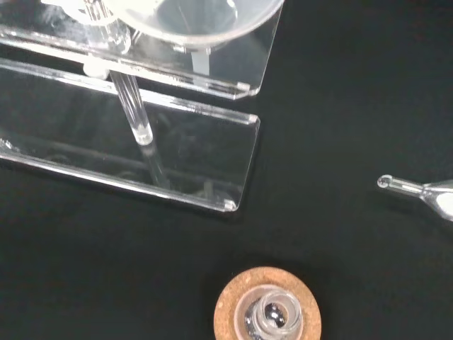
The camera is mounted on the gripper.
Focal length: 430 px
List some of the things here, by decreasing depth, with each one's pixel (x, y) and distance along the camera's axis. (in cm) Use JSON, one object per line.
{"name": "round cork ring", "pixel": [224, 317], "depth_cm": 31.7}
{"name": "clear plastic funnel", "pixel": [195, 24], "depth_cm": 20.3}

